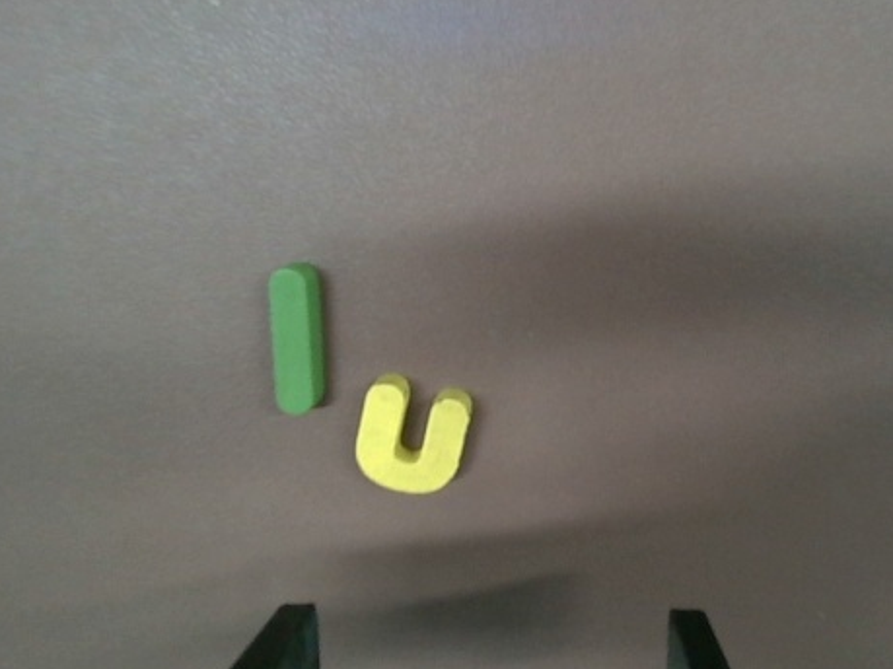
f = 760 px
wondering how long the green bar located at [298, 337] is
about 34 millimeters
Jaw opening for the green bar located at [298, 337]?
about 11 millimeters
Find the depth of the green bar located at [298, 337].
about 163 millimeters
